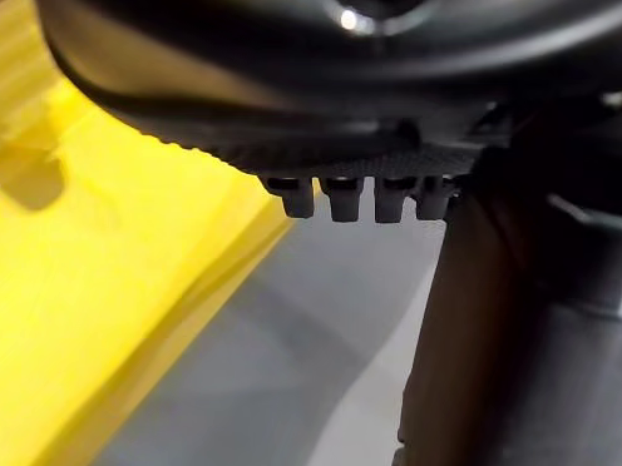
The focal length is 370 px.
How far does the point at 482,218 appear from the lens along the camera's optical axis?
0.05 m

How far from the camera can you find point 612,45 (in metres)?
0.04

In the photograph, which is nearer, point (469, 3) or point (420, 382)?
point (469, 3)

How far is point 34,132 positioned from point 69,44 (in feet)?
0.40

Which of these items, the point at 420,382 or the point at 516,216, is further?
the point at 420,382

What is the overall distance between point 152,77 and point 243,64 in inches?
0.52

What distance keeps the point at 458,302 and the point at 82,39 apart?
5.9 centimetres

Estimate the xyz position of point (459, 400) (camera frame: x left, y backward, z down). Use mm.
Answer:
(-20, -47, 23)

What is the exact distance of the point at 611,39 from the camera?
38 millimetres

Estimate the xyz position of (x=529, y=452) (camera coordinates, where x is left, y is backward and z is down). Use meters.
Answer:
(-0.026, -0.040, 0.026)

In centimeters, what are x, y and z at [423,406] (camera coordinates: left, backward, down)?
(-1.9, -5.9, 2.9)

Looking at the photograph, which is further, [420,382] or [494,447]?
[420,382]

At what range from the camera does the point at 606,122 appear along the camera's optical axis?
0.04 metres

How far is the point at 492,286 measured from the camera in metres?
0.04

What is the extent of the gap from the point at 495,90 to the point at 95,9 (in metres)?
0.05

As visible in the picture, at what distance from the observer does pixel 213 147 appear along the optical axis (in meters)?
0.07

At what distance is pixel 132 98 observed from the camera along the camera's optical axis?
56mm

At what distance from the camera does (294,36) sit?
0.04 meters

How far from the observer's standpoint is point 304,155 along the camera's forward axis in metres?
0.07

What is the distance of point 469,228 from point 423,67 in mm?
22
